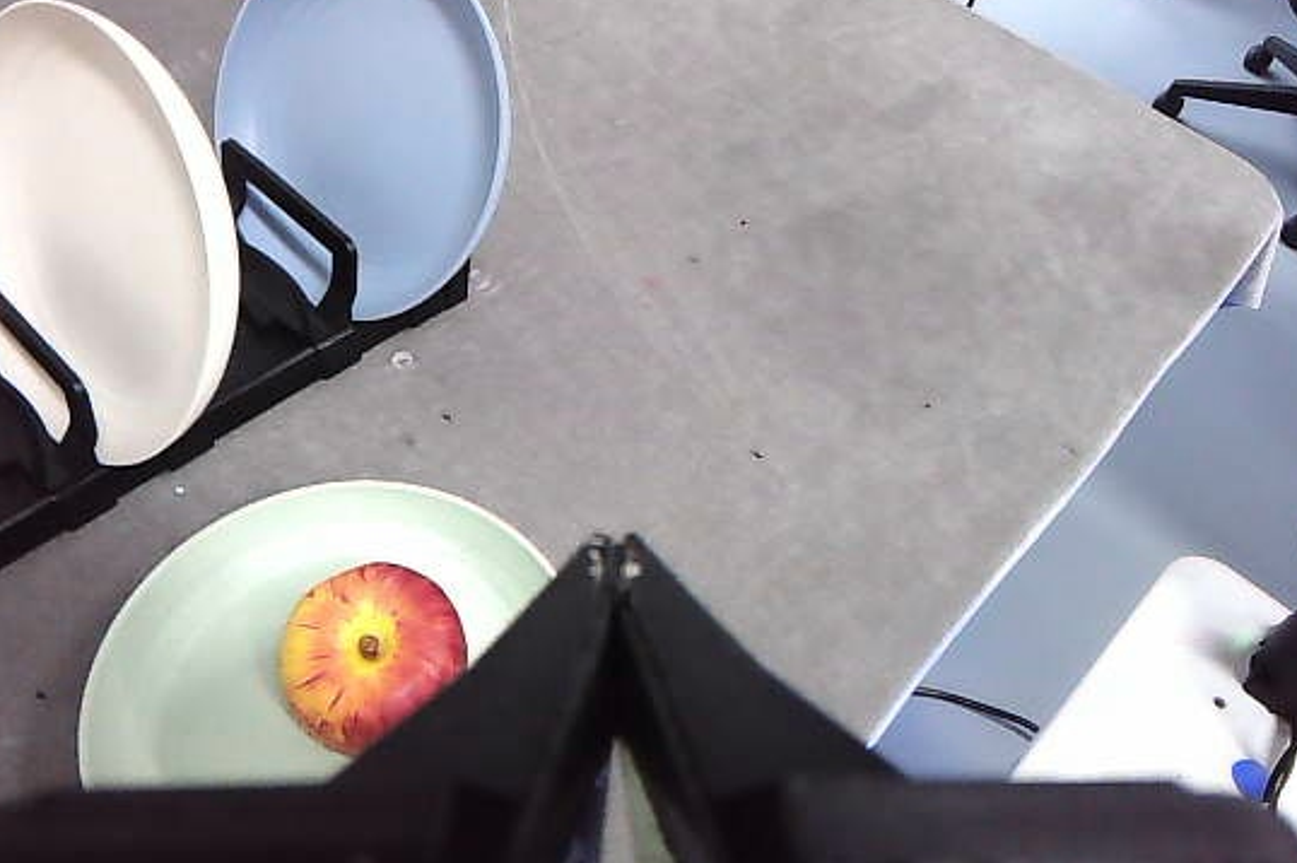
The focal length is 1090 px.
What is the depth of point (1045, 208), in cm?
73.2
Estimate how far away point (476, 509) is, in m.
0.509
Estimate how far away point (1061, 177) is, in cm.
75.7
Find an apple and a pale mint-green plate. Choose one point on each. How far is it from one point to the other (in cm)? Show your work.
Apple: at (372, 644), depth ~ 42.4 cm
Pale mint-green plate: at (179, 700), depth ~ 46.1 cm
Offset in the image plane ~ 9.4 cm
Depth offset = 46.1 - 42.4 = 3.7 cm
Total distance = sqrt(offset in the image plane**2 + depth offset**2) = sqrt(9.4**2 + 3.7**2) = 10.1 cm
